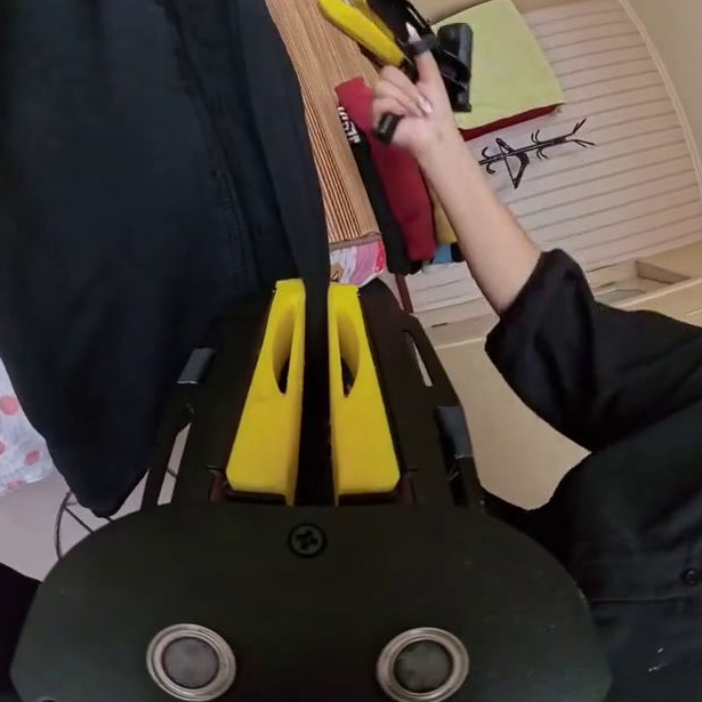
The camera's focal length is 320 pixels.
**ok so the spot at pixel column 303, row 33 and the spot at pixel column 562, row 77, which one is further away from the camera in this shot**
spot at pixel column 562, row 77

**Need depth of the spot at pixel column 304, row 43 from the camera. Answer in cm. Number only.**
44.3

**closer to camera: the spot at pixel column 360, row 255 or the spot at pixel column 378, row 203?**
spot at pixel column 360, row 255

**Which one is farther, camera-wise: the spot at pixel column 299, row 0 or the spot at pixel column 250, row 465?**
spot at pixel column 299, row 0

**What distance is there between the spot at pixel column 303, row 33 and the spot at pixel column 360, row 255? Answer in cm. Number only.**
50.9

